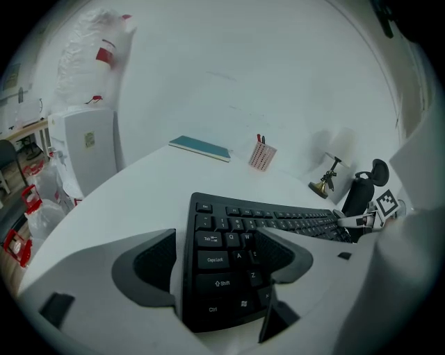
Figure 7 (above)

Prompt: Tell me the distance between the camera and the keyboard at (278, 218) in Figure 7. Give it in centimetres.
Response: Roughly 11.8 cm.

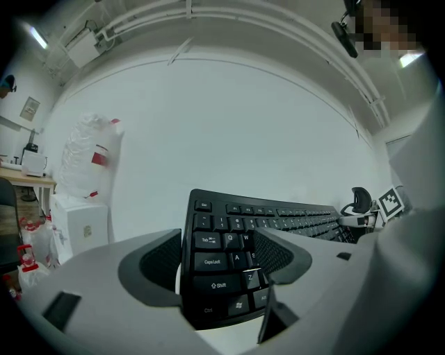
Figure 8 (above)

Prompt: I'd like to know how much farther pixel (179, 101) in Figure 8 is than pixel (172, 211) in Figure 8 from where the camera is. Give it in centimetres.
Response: Roughly 7.8 cm.

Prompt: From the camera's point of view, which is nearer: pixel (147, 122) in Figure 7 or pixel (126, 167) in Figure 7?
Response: Pixel (126, 167) in Figure 7.

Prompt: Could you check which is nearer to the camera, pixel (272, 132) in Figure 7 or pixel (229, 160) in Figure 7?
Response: Pixel (229, 160) in Figure 7.

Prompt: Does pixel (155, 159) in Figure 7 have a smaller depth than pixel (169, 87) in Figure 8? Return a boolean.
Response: True

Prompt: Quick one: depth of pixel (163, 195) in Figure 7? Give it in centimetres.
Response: Roughly 14.6 cm.

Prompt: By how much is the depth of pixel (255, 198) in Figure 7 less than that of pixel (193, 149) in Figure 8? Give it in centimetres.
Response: 32.4 cm.

